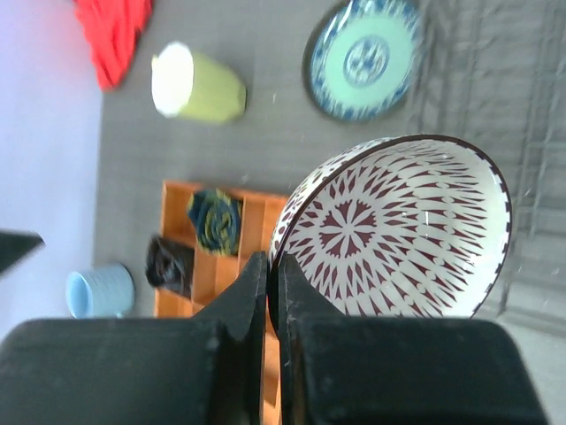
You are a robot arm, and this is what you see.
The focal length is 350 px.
Swinging the camera to the right, is the pale yellow mug near (195, 88) lost from view later or earlier than the middle of the current shot? Answer: Earlier.
If the picture stays fixed, which way must the frame move to put the bowl near (395, 227) in the centre, left or right? Answer: Right.
